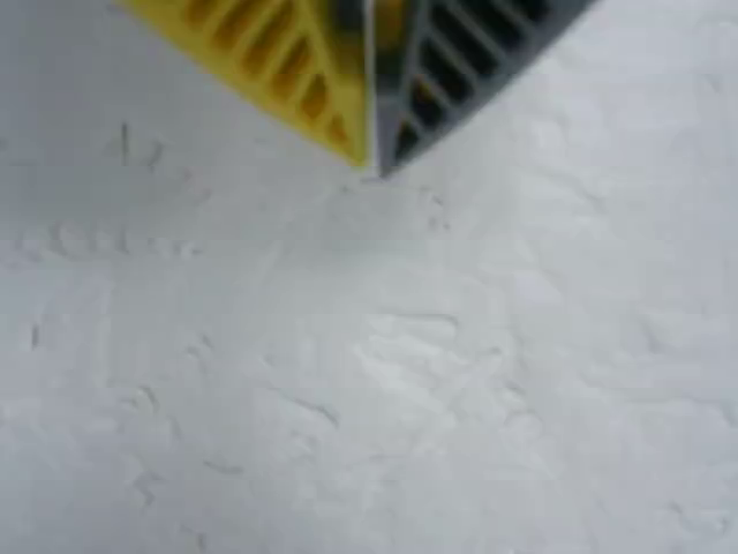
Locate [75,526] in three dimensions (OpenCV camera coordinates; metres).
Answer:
(-0.081, 0.074, 0.151)

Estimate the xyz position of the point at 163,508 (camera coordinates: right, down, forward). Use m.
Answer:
(-0.056, 0.069, 0.152)

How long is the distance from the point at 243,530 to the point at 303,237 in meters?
0.087

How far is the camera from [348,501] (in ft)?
0.494

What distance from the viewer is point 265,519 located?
0.491 ft

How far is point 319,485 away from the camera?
152mm

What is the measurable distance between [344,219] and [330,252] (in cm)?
1.1

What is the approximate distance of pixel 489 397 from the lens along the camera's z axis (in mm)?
158

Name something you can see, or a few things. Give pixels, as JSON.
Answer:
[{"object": "white mat", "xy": [404, 382]}]

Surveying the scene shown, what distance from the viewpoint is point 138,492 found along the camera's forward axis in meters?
0.154

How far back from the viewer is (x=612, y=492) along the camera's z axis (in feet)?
0.486

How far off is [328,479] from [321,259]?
66 mm

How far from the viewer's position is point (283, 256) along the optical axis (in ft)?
0.543

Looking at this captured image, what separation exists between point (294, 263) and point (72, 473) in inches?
3.55

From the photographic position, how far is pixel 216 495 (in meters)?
0.152
